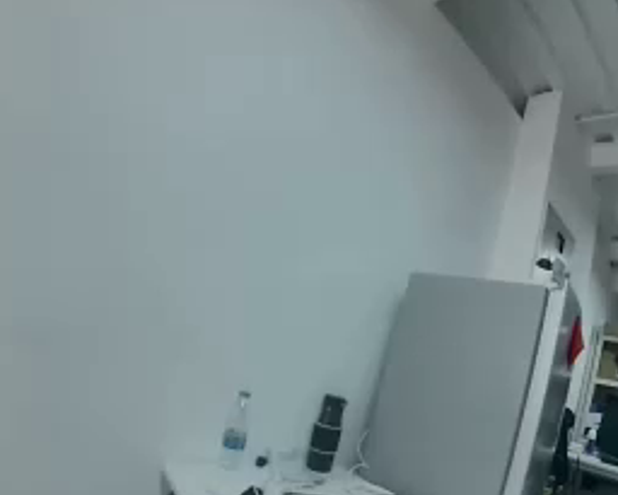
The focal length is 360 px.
Compute the depth of pixel (x=286, y=162) in camera coordinates.
(a) 2.7 feet (b) 5.3 feet (c) 1.9 feet (d) 3.8 feet
d
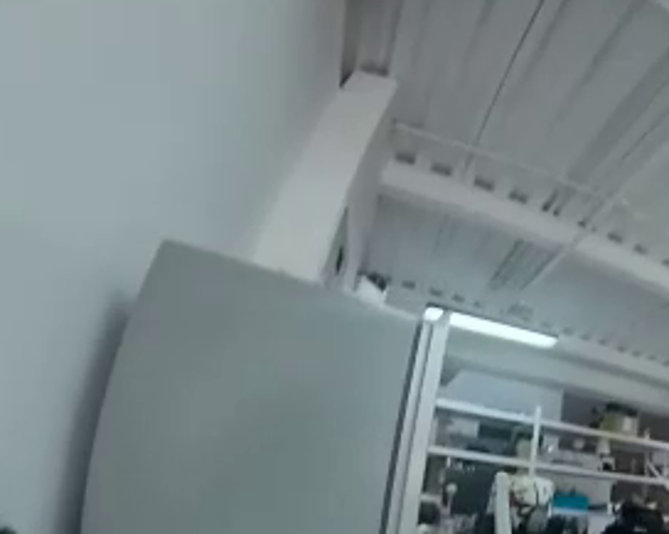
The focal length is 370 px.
Compute the depth of pixel (x=564, y=79) in camera coordinates.
(a) 5.0 feet (b) 2.3 feet (c) 10.8 feet (d) 1.0 feet
a
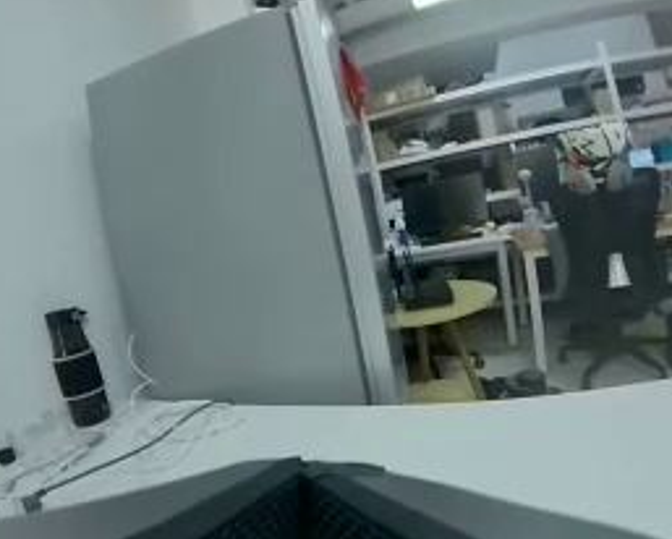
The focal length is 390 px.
Compute the depth of pixel (x=660, y=359) in camera coordinates.
(a) 5.8 feet (b) 2.9 feet
a
